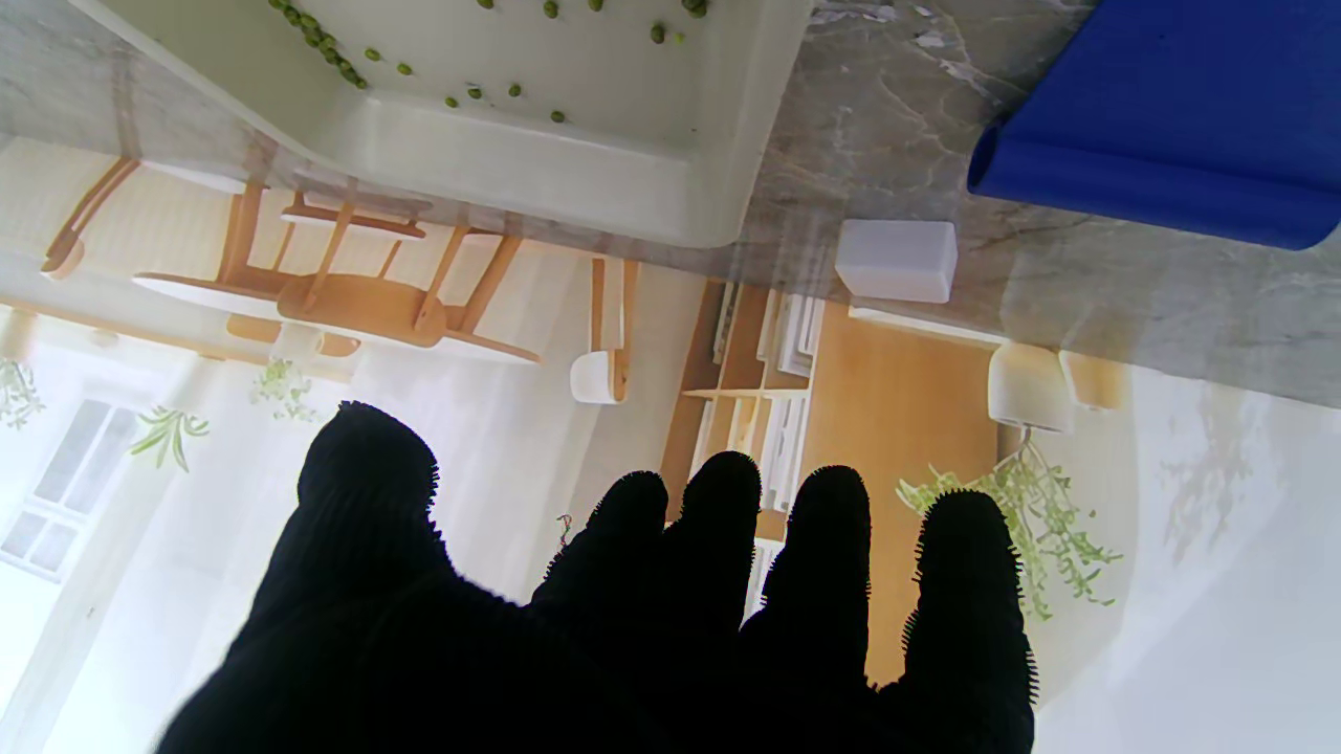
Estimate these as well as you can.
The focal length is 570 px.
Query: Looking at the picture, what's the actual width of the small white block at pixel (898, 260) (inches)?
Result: My estimate is 2.5 in.
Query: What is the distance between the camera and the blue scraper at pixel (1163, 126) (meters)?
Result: I'd say 0.178 m.
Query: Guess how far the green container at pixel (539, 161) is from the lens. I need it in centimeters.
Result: Approximately 29.1 cm.
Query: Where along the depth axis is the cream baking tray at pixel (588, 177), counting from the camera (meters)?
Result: Roughly 0.290 m from the viewpoint.
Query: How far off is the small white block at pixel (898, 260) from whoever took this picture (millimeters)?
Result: It's 311 mm away.
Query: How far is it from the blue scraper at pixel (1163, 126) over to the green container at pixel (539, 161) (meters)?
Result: My estimate is 0.249 m.
